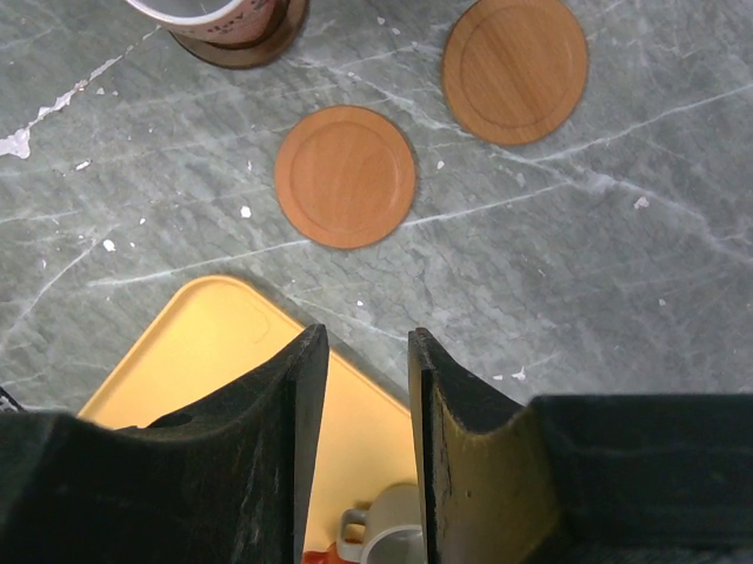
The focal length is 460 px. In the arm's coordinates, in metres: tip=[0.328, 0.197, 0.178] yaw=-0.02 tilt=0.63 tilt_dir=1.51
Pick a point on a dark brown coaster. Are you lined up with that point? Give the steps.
Dark brown coaster: at (224, 55)
Spot straight below the gripper: (373, 242)
Gap right in the picture ≈ -0.089 m
Gap up in the picture ≈ 0.113 m
Picture right, in the arm's axes = (cos(yaw), sin(yaw)) = (cos(-0.02), sin(-0.02)) = (1.000, -0.020)
Picture up, in the arm's axes = (-sin(yaw), cos(yaw)) = (0.020, 1.000)
Move = gap right · picture right + gap up · picture up = -0.089 · (1.000, -0.020) + 0.113 · (0.020, 1.000) = (-0.087, 0.115) m
Target = tip + move = (0.328, 0.197) + (-0.087, 0.115) = (0.241, 0.312) m
Distance to move = √((-0.087)² + 0.115²) = 0.144 m
Lined up (within 0.02 m)? 0.144 ≥ 0.02, so no
